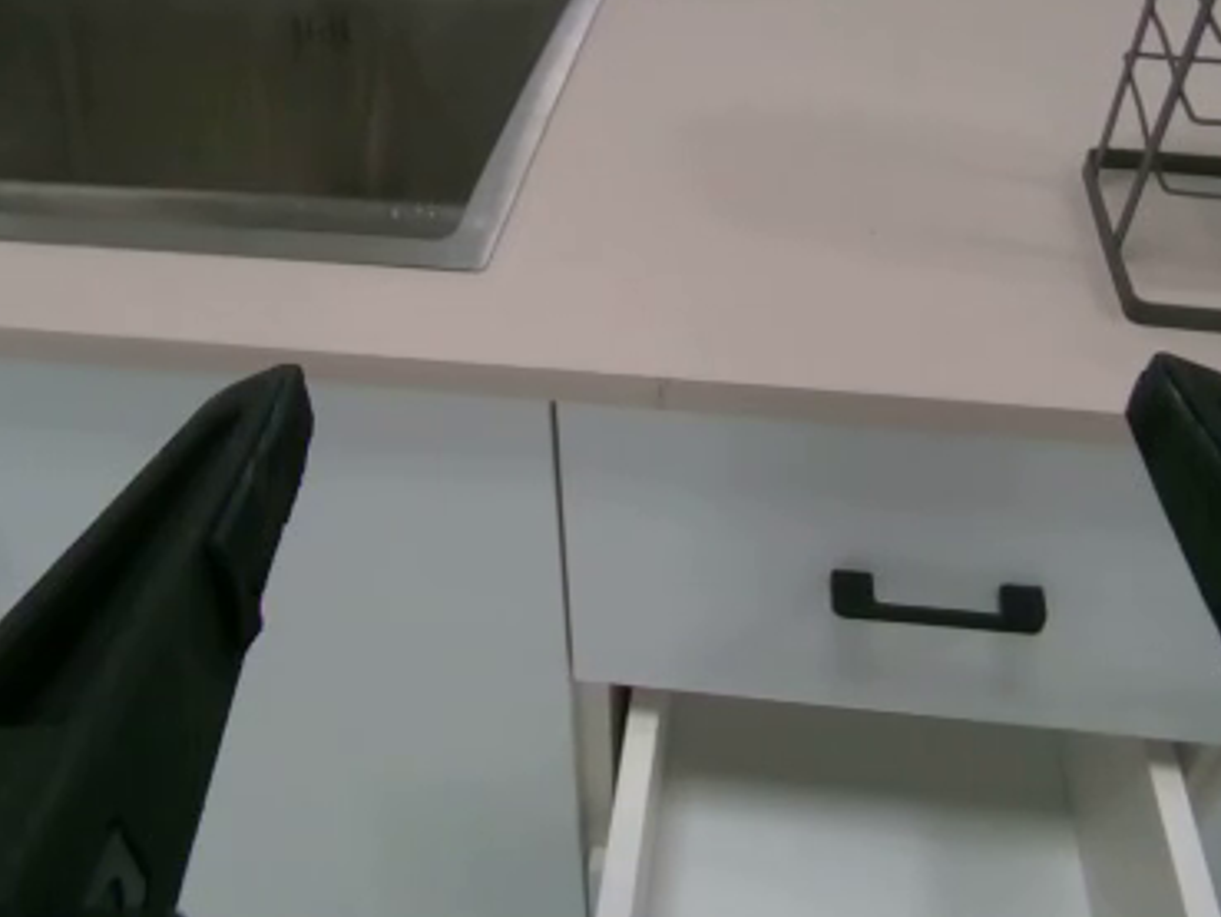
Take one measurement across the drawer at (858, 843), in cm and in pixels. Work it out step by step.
Real span: about 32.5 cm
Edge pixels: (606, 845), (1198, 841)
Span in the image = sqrt((1198 - 606)^2 + (845 - 841)^2) = 592 px
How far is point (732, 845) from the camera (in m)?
0.72
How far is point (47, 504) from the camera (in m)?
0.56
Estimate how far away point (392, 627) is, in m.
0.59
